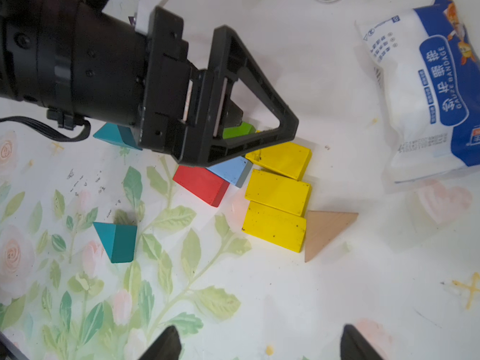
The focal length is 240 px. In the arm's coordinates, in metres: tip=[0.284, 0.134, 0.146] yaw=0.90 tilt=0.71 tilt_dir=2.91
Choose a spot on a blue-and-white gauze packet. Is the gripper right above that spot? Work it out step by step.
Blue-and-white gauze packet: pixel (449, 97)
Going straight down, the gripper lands at: (311, 281)
Gap right in the image: about 0.111 m
Gap up in the image: about 0.135 m
Image right, in the arm's axes = (cos(yaw), sin(yaw)) = (cos(0.90), sin(0.90)) = (0.622, 0.783)
Image up, in the arm's axes = (-sin(yaw), cos(yaw)) = (-0.783, 0.622)
Move = gap right * image right + gap up * image up = 0.111 * (0.622, 0.783) + 0.135 * (-0.783, 0.622) = (-0.037, 0.171) m
Target = tip + move = (0.284, 0.134) + (-0.037, 0.171) = (0.247, 0.305) m
Length of the move = sqrt((-0.037)^2 + 0.171^2) = 0.175 m
Lined up (within 0.02 m)? 0.175 >= 0.02, so no
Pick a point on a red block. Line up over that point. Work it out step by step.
Red block: pixel (200, 188)
Going straight down, the gripper lands at: (311, 281)
Gap right in the image: about -0.115 m
Gap up in the image: about 0.087 m
Image right, in the arm's axes = (cos(yaw), sin(yaw)) = (cos(0.90), sin(0.90)) = (0.622, 0.783)
Image up, in the arm's axes = (-sin(yaw), cos(yaw)) = (-0.783, 0.622)
Move = gap right * image right + gap up * image up = -0.115 * (0.622, 0.783) + 0.087 * (-0.783, 0.622) = (-0.140, -0.036) m
Target = tip + move = (0.284, 0.134) + (-0.140, -0.036) = (0.144, 0.098) m
Length of the move = sqrt((-0.140)^2 + (-0.036)^2) = 0.145 m
Lined up before the move (within 0.02 m)? 0.145 >= 0.02, so no
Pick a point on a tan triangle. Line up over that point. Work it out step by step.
Tan triangle: pixel (325, 230)
Going straight down, the gripper lands at: (311, 281)
Gap right in the image: about 0.017 m
Gap up in the image: about 0.043 m
Image right, in the arm's axes = (cos(yaw), sin(yaw)) = (cos(0.90), sin(0.90)) = (0.622, 0.783)
Image up, in the arm's axes = (-sin(yaw), cos(yaw)) = (-0.783, 0.622)
Move = gap right * image right + gap up * image up = 0.017 * (0.622, 0.783) + 0.043 * (-0.783, 0.622) = (-0.023, 0.040) m
Target = tip + move = (0.284, 0.134) + (-0.023, 0.040) = (0.261, 0.174) m
Length of the move = sqrt((-0.023)^2 + 0.040^2) = 0.046 m
Lined up before the move (within 0.02 m)? 0.046 >= 0.02, so no
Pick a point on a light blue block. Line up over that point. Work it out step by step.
Light blue block: pixel (232, 169)
Going straight down, the gripper lands at: (311, 281)
Gap right in the image: about -0.076 m
Gap up in the image: about 0.102 m
Image right, in the arm's axes = (cos(yaw), sin(yaw)) = (cos(0.90), sin(0.90)) = (0.622, 0.783)
Image up, in the arm's axes = (-sin(yaw), cos(yaw)) = (-0.783, 0.622)
Move = gap right * image right + gap up * image up = -0.076 * (0.622, 0.783) + 0.102 * (-0.783, 0.622) = (-0.127, 0.004) m
Target = tip + move = (0.284, 0.134) + (-0.127, 0.004) = (0.157, 0.138) m
Length of the move = sqrt((-0.127)^2 + 0.004^2) = 0.127 m
Lined up before the move (within 0.02 m)? 0.127 >= 0.02, so no
